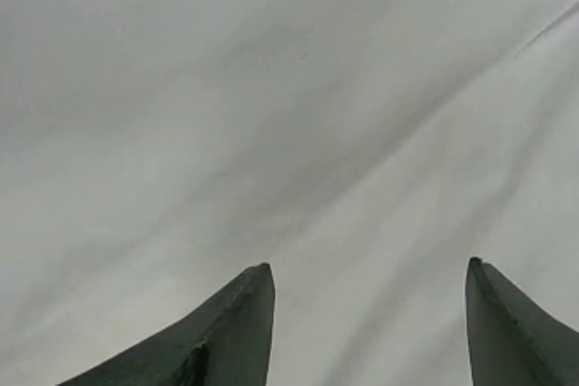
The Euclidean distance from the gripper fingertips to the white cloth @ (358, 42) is 10.4 centimetres.
